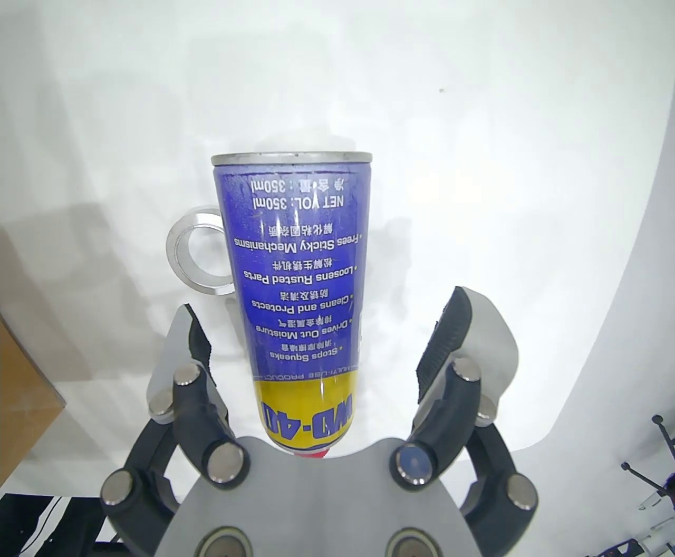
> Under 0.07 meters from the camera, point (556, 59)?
No
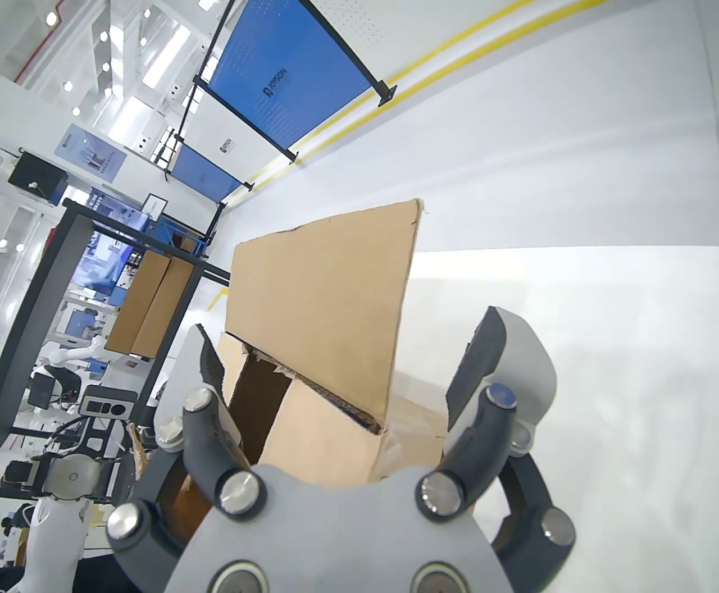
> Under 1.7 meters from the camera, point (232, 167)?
No
